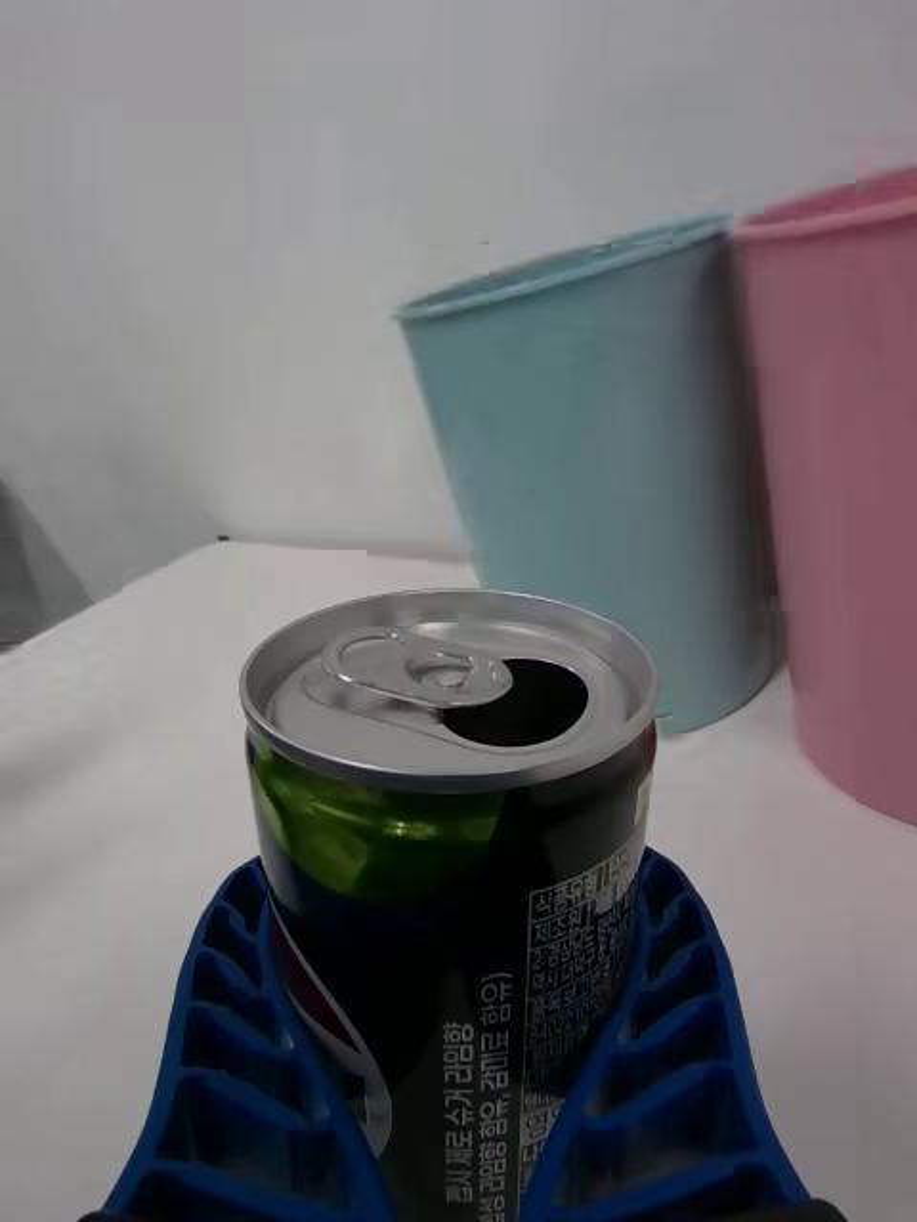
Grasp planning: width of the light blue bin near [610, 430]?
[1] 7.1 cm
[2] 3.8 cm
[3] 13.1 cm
[3] 13.1 cm
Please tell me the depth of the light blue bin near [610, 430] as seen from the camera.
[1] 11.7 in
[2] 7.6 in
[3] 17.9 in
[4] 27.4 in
[1] 11.7 in
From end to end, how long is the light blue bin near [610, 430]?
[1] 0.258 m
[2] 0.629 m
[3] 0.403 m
[1] 0.258 m
